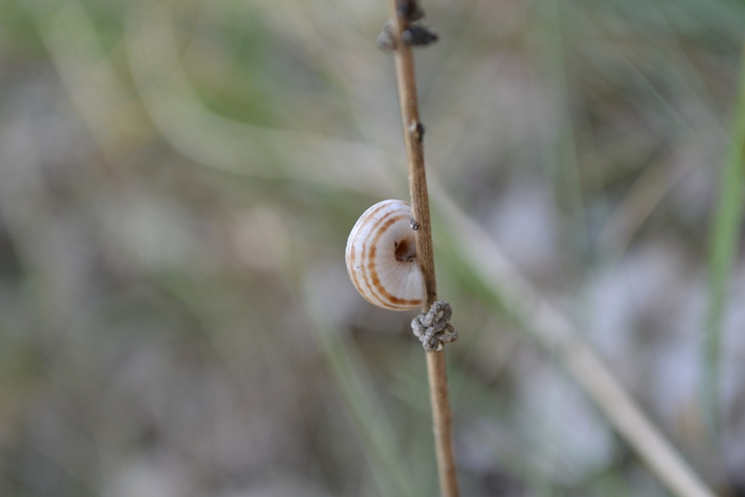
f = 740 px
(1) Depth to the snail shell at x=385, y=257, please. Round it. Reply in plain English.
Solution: Roughly 10 centimetres from the viewpoint.
